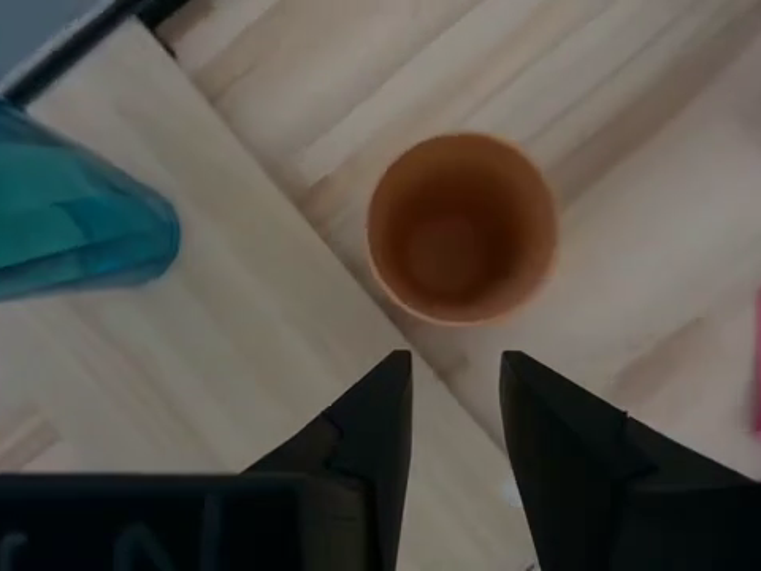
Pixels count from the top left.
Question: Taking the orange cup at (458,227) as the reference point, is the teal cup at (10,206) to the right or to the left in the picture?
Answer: Left.

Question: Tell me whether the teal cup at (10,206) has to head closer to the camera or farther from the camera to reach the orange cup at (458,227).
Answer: Farther.

